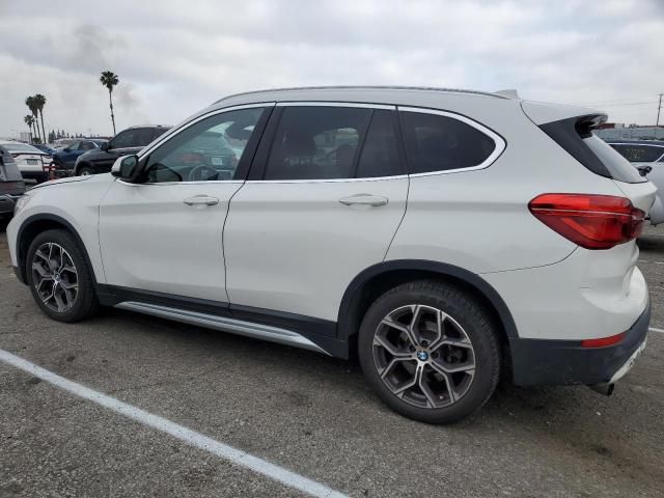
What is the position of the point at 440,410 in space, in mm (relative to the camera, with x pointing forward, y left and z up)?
(2924, -591, -880)

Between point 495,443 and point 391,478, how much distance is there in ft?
2.22

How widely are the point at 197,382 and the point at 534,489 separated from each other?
2087mm

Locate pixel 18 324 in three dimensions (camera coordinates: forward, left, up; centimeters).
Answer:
(451, 264, -63)

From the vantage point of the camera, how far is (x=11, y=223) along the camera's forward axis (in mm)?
4688

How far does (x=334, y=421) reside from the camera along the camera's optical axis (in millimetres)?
3027

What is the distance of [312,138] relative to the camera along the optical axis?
3.31 metres

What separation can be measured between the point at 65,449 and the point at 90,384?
0.75 meters

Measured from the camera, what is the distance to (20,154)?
52.2ft

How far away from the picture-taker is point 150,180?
3920 mm

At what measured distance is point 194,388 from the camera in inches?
134

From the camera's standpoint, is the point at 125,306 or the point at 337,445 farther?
the point at 125,306

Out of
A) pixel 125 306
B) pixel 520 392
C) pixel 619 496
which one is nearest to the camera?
pixel 619 496

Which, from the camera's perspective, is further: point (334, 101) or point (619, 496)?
point (334, 101)

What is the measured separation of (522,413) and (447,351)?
726mm

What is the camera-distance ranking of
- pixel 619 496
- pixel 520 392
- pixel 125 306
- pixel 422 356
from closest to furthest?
pixel 619 496 < pixel 422 356 < pixel 520 392 < pixel 125 306

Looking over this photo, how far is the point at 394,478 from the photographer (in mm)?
2514

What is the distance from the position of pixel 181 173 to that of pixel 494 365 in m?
2.47

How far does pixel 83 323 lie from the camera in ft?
14.8

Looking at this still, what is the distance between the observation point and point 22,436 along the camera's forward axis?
9.20 feet

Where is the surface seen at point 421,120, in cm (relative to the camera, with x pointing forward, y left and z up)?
(298, -50, 71)

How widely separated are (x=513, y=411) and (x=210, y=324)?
2.02 m

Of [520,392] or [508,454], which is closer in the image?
[508,454]
